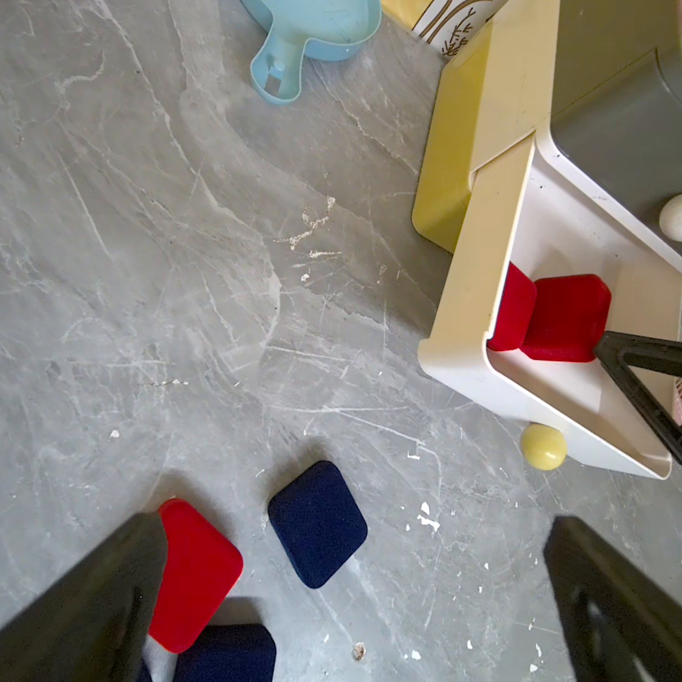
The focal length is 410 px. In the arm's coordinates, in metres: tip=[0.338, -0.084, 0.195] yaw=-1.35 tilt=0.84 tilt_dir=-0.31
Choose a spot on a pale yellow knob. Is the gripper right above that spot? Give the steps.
Pale yellow knob: at (544, 444)
Spot straight below the gripper: (200, 457)
Error right in the image ≈ 0.196 m
Error up in the image ≈ 0.006 m
Image right, in the arm's axes = (cos(yaw), sin(yaw)) = (cos(-1.35), sin(-1.35)) = (0.219, -0.976)
Image up, in the arm's axes = (-sin(yaw), cos(yaw)) = (0.976, 0.219)
Move = error right * image right + error up * image up = 0.196 * (0.219, -0.976) + 0.006 * (0.976, 0.219) = (0.049, -0.190) m
Goal = tip + move = (0.338, -0.084) + (0.049, -0.190) = (0.387, -0.274) m
Distance to move = sqrt(0.049^2 + (-0.190)^2) = 0.196 m
Lined up (within 0.02 m)? 0.196 >= 0.02, so no
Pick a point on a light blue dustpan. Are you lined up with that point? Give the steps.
Light blue dustpan: at (314, 5)
Spot straight below the gripper: (200, 457)
Error right in the image ≈ 0.071 m
Error up in the image ≈ 0.360 m
Image right, in the arm's axes = (cos(yaw), sin(yaw)) = (cos(-1.35), sin(-1.35)) = (0.219, -0.976)
Image up, in the arm's axes = (-sin(yaw), cos(yaw)) = (0.976, 0.219)
Move = error right * image right + error up * image up = 0.071 * (0.219, -0.976) + 0.360 * (0.976, 0.219) = (0.367, 0.010) m
Goal = tip + move = (0.338, -0.084) + (0.367, 0.010) = (0.705, -0.074) m
Distance to move = sqrt(0.367^2 + 0.010^2) = 0.367 m
Lined up (within 0.02 m)? 0.367 >= 0.02, so no
